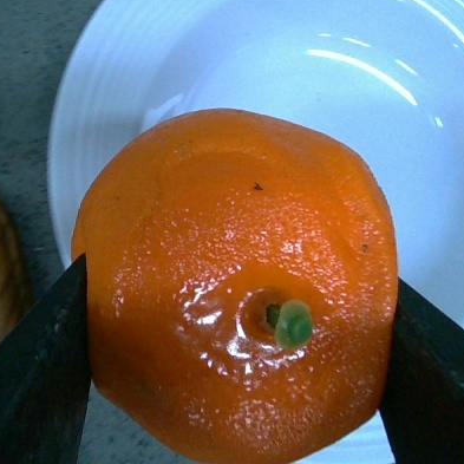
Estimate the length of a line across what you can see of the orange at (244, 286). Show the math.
Actual size ≈ 5.5 cm
Endpoints: (87, 286), (397, 286)
Size in the image = 397 - 87 = 310 px
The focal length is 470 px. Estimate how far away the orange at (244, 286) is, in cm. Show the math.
Depth = focal length * actual size / size in the image = 470 * 5.5 / 310 = 8.3 cm
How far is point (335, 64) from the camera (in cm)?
21.3
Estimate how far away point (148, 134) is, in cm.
10.1
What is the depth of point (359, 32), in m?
0.207
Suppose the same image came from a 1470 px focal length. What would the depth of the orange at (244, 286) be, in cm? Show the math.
Depth = focal length * actual size / size in the image = 1470 * 5.5 / 310 = 26.1 cm
